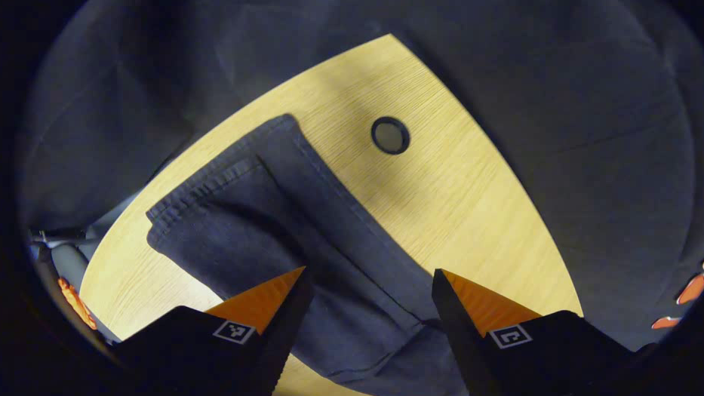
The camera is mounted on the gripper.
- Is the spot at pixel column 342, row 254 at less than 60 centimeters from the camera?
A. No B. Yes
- B.
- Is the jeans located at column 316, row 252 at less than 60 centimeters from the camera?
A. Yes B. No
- A.
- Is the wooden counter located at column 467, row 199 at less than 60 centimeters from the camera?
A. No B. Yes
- B.
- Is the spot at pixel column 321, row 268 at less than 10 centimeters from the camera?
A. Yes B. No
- B.
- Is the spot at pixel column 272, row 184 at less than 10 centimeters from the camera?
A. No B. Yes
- A.
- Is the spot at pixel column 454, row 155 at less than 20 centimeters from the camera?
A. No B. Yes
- A.
